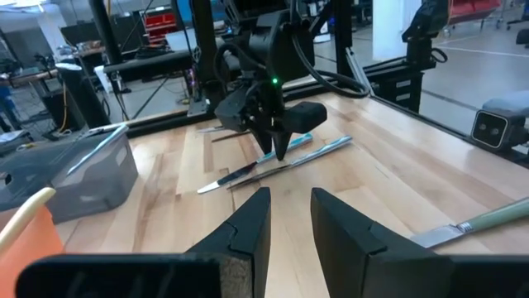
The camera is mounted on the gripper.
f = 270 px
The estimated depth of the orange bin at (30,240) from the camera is eleven inches.
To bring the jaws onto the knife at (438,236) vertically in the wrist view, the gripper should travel four inches down.
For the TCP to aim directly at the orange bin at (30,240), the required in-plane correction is ten inches left and five inches down.
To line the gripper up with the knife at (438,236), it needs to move six inches right.
